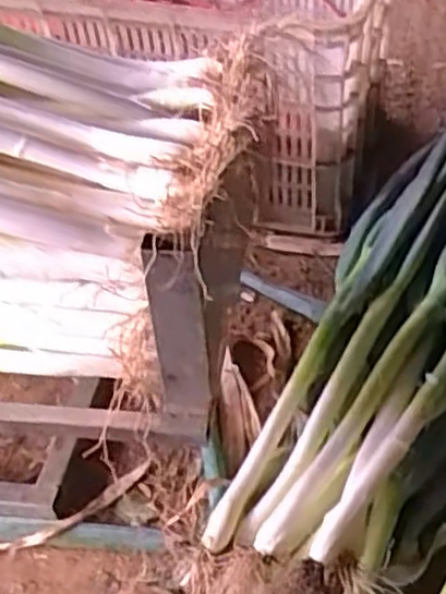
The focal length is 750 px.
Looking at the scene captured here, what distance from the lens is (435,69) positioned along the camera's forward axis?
1279mm

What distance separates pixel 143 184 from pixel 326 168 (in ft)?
1.441

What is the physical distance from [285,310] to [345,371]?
16.5 cm

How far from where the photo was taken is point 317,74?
2.852ft

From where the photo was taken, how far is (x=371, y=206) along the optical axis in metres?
0.957

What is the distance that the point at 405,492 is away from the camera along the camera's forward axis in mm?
704

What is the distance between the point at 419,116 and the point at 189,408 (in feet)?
2.612

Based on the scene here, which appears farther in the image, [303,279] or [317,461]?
[303,279]

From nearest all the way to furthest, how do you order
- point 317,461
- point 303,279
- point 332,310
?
point 317,461 < point 332,310 < point 303,279

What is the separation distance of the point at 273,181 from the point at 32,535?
1.744ft

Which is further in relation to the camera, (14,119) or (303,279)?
(303,279)

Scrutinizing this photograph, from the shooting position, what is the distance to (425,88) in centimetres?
124.5

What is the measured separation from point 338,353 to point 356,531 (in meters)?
0.248

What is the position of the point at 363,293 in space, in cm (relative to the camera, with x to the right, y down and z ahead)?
(15.9, -0.3, 84.0)

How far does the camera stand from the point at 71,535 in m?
0.749

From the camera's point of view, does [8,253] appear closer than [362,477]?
Yes

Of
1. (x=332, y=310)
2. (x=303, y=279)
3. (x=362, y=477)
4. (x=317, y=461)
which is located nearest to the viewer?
(x=362, y=477)

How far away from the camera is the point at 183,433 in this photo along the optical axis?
2.003 ft

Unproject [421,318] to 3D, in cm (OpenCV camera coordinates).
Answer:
(21.3, 2.4, 79.2)

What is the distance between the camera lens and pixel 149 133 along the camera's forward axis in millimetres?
588

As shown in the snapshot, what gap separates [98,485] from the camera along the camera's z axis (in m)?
0.793

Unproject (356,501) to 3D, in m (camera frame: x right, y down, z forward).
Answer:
(0.113, 0.174, 0.614)
